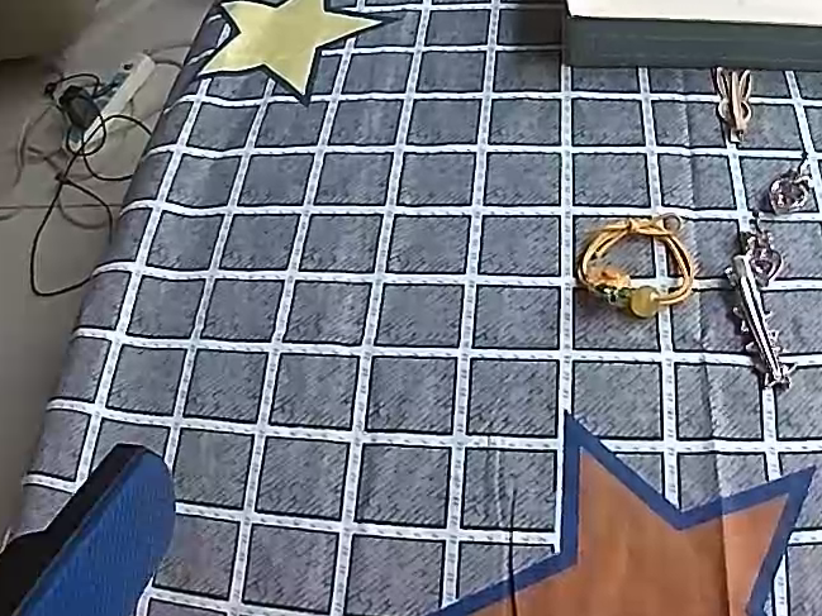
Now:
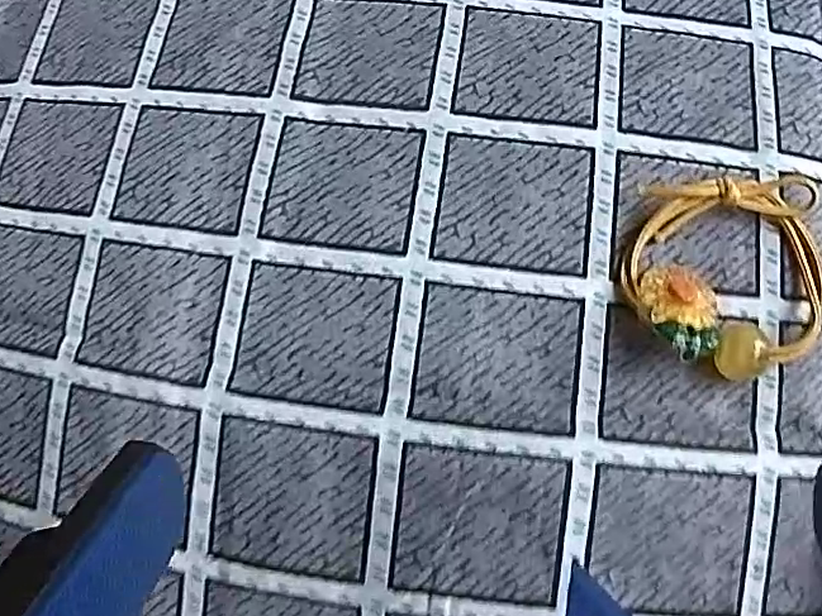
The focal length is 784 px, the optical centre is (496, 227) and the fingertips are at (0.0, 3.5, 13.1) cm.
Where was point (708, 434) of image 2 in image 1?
[632, 345]
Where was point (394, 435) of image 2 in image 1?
[465, 356]
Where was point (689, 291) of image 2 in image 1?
[615, 276]
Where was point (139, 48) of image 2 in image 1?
[305, 185]
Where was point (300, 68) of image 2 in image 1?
[400, 190]
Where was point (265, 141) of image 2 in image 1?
[385, 226]
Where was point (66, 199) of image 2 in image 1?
[270, 262]
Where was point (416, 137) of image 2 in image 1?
[466, 218]
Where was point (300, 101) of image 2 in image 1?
[401, 206]
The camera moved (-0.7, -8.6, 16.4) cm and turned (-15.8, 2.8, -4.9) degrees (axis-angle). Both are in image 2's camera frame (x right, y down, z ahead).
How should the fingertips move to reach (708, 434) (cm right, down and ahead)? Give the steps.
Match in image 1: (632, 345)
Lens distortion: small
Corrected for the turn = (632, 345) rotated by (15.8, -2.8, 4.9) degrees = (591, 137)
Parallax in y = 137 - 434 = -297 px
Pixels from centre = 137 - 227 = -90 px
Depth = (focal length · move down - pixels from centre · move ahead) / parallax = (784 · (-8.6) - (-90) · 16.4) / (-297) = (-6742.4 - (-1476)) / (-297) = -5266.4 / (-297) = 17.7 cm
Right of the camera ≈ 5.1 cm
Down from the camera ≈ 4.9 cm
From the fingertips = (right, down, depth) - fingertips = (5.1, 4.9, 17.7) - (0.0, 3.5, 13.1) = (5.1, 1.4, 4.6) cm
Is that point where the fingertips would close? no
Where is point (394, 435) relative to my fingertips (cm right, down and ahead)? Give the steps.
Match in image 1: (465, 356)
Lens distortion: small
Corrected for the turn = (465, 356) rotated by (15.8, -2.8, 4.9) degrees = (425, 134)
Parallax in y = 134 - 435 = -301 px
Pixels from centre = 134 - 227 = -93 px
Depth = (focal length · move down - pixels from centre · move ahead) / parallax = (784 · (-8.6) - (-93) · 16.4) / (-301) = (-6742.4 - (-1525.2)) / (-301) = -5217.2 / (-301) = 17.3 cm
Right of the camera = (x - centre x) · depth / focal length = (394 - 496) · 17.3 / 784 = -2.3 cm
Down from the camera = (y - centre y) · depth / focal length = (435 - 227) · 17.3 / 784 = 4.6 cm
From the fingertips = (right, down, depth) - fingertips = (-2.3, 4.6, 17.3) - (0.0, 3.5, 13.1) = (-2.3, 1.1, 4.2) cm
Is that point where the fingertips would close? no
